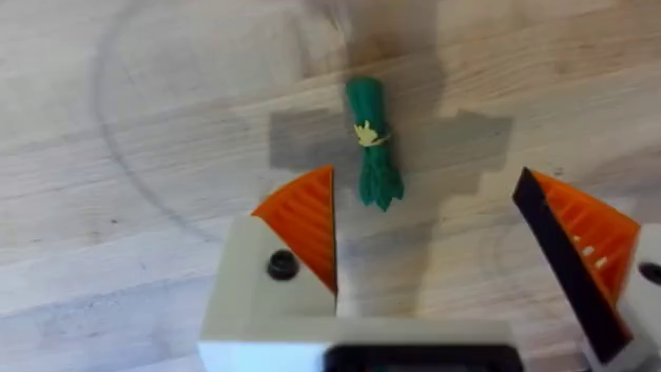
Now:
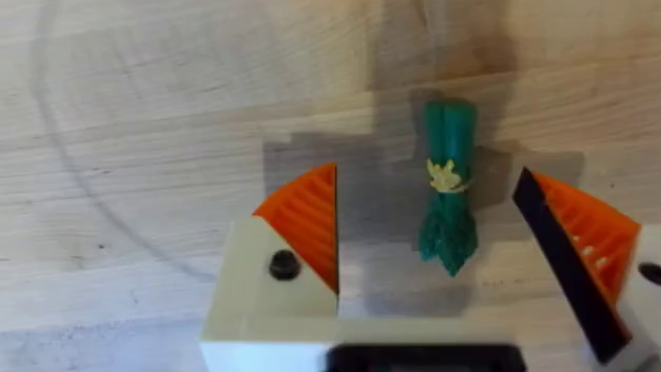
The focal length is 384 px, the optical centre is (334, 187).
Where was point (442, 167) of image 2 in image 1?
[362, 126]
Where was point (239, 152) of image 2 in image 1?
[217, 133]
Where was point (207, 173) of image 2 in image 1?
[192, 153]
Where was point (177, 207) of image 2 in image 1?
[169, 184]
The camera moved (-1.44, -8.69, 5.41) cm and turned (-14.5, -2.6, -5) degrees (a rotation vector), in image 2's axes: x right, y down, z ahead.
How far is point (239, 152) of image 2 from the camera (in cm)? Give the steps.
In image 1: (217, 133)
Lens distortion: small
Corrected for the turn = (217, 133) rotated by (14.5, 2.6, 5) degrees = (238, 19)
Disparity in y = 19 - 152 = -133 px
Pixels from centre = 19 - 187 = -168 px
Depth = (focal length * move down - pixels from centre * move ahead) / disparity = (384 * (-8.69) - (-168) * 5.41) / (-133) = (-3336.96 - (-908.88)) / (-133) = -2428.08 / (-133) = 18.3 cm
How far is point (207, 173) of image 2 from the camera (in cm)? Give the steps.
In image 1: (192, 153)
Lens distortion: small
Corrected for the turn = (192, 153) rotated by (14.5, 2.6, 5) degrees = (212, 40)
Disparity in y = 40 - 173 = -133 px
Pixels from centre = 40 - 187 = -147 px
Depth = (focal length * move down - pixels from centre * move ahead) / disparity = (384 * (-8.69) - (-147) * 5.41) / (-133) = (-3336.96 - (-795.27)) / (-133) = -2541.69 / (-133) = 19.1 cm
